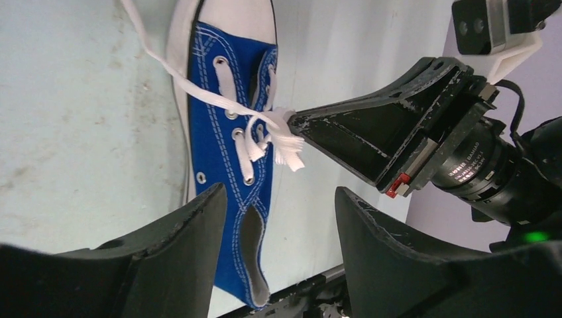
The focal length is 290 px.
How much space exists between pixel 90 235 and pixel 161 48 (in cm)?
14.0

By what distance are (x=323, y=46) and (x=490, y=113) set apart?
0.472 meters

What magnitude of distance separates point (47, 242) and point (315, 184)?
0.271 metres

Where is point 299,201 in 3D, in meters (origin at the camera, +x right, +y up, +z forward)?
(0.021, -0.052, 0.352)

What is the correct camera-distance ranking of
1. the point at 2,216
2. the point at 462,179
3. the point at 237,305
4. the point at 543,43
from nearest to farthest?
the point at 2,216
the point at 462,179
the point at 237,305
the point at 543,43

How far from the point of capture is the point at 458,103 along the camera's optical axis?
19.0 cm

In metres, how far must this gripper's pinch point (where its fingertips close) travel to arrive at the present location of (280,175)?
0.168

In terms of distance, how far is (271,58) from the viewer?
0.223 m

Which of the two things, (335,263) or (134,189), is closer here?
(134,189)

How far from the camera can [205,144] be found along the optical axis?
19.6 cm

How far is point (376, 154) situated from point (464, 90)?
69mm

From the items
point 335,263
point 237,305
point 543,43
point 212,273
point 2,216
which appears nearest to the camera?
point 212,273

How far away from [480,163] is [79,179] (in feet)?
0.892

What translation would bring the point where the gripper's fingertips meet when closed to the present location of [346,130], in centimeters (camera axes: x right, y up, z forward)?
(4.9, 3.9, 5.6)

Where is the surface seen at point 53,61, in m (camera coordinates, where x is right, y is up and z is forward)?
(-0.132, 0.057, 0.162)

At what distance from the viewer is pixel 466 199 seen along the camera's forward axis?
0.222 m

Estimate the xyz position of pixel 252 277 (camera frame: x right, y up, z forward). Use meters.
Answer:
(-0.023, -0.089, 0.213)

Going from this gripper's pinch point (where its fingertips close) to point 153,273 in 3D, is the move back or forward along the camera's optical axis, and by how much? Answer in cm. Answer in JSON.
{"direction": "back", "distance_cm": 8.1}

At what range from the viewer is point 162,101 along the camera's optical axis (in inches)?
8.25

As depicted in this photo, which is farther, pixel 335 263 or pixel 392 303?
pixel 335 263

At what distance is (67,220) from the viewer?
0.182 metres

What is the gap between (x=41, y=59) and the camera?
158mm

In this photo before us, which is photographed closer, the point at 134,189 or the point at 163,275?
the point at 163,275

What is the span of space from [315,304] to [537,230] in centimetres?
29.0

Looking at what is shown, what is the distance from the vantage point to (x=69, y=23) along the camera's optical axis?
16.4cm

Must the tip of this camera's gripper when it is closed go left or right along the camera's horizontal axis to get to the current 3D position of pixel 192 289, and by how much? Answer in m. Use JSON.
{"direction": "left", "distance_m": 0.029}

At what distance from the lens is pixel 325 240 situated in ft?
1.360
